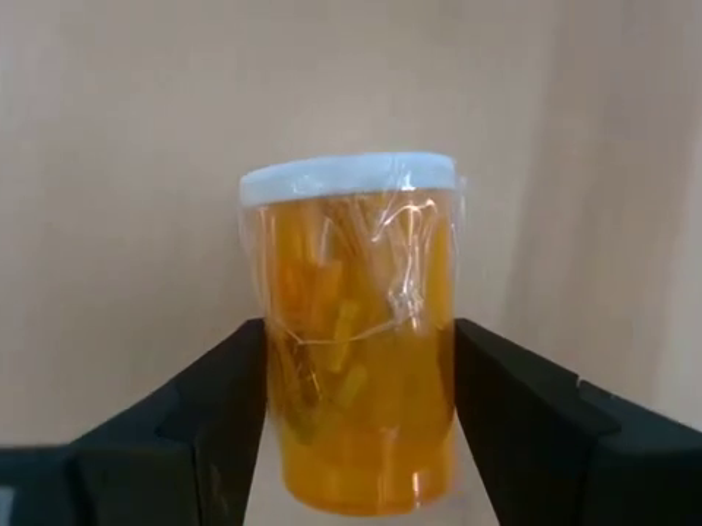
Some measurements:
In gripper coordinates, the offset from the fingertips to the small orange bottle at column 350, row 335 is 0 cm left, 1 cm up and 2 cm back.
